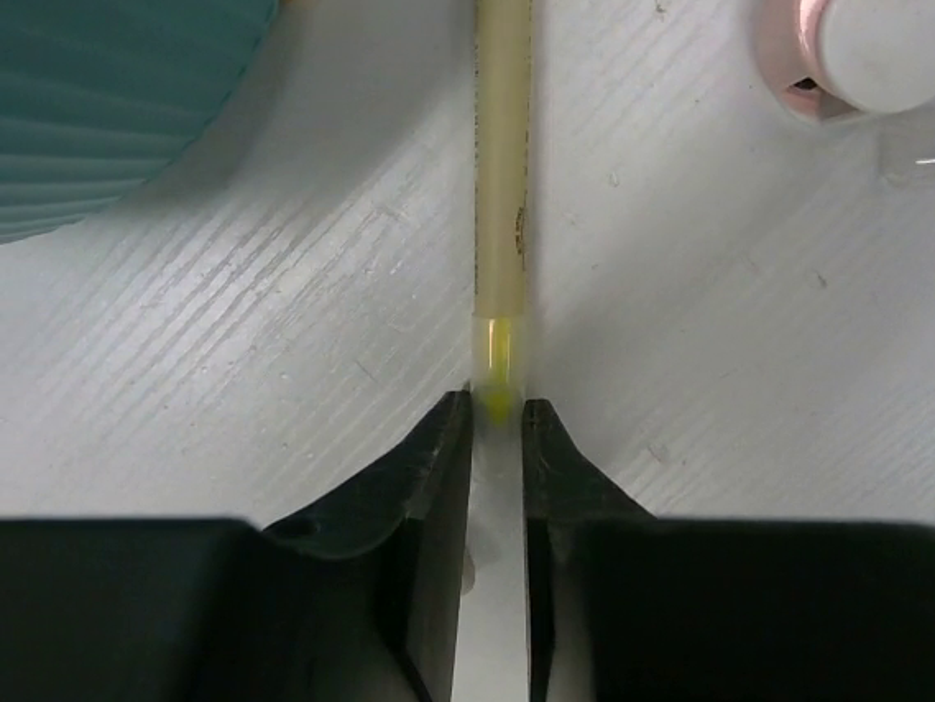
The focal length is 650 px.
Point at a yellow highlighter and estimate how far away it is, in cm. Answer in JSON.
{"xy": [502, 12], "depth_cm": 12.6}
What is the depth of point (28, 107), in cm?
7.5
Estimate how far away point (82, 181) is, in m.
0.100
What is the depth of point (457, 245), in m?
0.142
